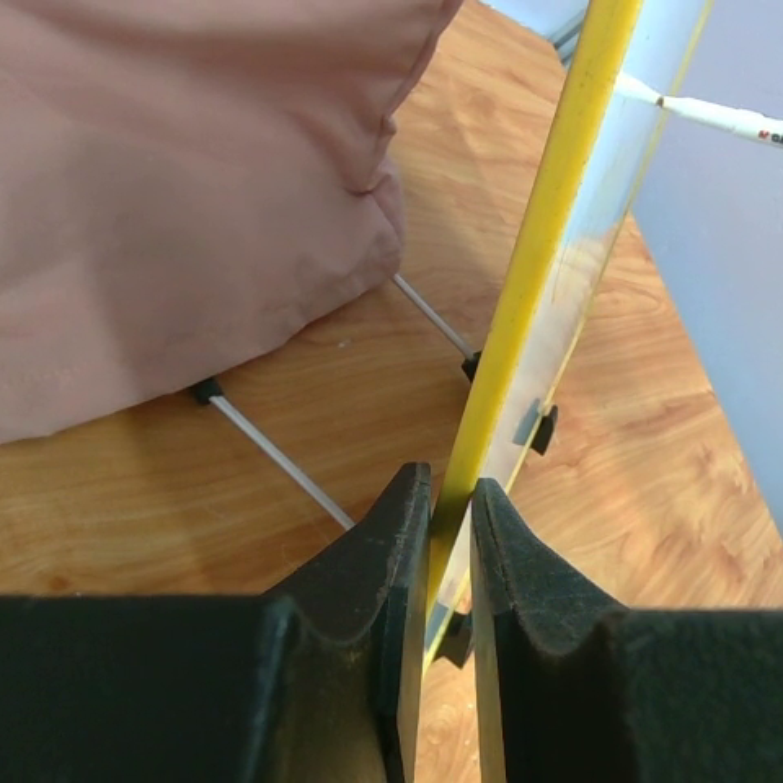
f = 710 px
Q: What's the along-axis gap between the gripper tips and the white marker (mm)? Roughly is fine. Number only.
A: 172
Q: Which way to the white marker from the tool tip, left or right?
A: right
